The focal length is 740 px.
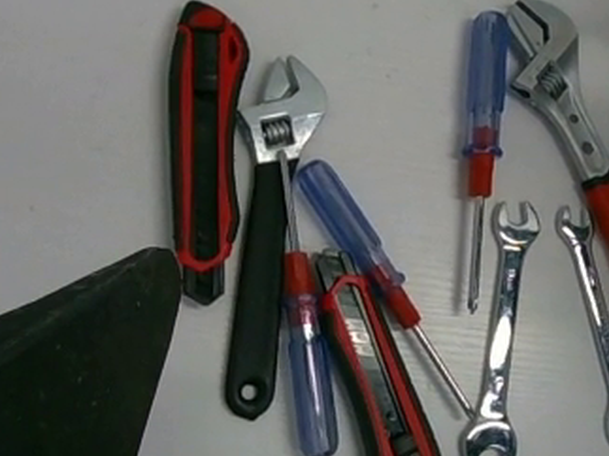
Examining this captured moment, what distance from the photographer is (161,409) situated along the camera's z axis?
1.206 feet

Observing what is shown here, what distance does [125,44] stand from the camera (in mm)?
397

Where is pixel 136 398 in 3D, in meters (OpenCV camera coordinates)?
(-0.029, 0.030, 0.139)

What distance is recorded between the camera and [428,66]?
433 mm

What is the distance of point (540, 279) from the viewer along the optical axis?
0.422m

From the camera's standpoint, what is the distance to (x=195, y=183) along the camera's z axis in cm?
37.5

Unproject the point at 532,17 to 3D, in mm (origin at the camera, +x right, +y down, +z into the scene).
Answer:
(143, -133, 442)

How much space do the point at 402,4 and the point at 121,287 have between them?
35.0 cm

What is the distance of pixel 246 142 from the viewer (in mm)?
399

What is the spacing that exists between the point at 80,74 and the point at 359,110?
14.6cm

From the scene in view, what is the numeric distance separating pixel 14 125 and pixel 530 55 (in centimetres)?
29.0

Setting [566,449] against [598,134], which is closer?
[566,449]

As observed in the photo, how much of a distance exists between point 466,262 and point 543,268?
0.165ft

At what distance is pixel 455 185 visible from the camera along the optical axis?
0.422 meters

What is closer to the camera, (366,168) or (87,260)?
(87,260)

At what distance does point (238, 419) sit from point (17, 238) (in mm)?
134

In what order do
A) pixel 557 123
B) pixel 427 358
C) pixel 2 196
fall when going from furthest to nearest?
1. pixel 557 123
2. pixel 427 358
3. pixel 2 196

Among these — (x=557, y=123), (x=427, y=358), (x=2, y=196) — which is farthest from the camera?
(x=557, y=123)

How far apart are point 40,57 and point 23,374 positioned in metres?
0.317

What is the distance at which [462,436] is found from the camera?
0.393m

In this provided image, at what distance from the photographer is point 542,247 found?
0.426m

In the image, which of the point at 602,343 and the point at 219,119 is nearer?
the point at 219,119

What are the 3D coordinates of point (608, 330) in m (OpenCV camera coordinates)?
(0.182, 0.062, 0.424)
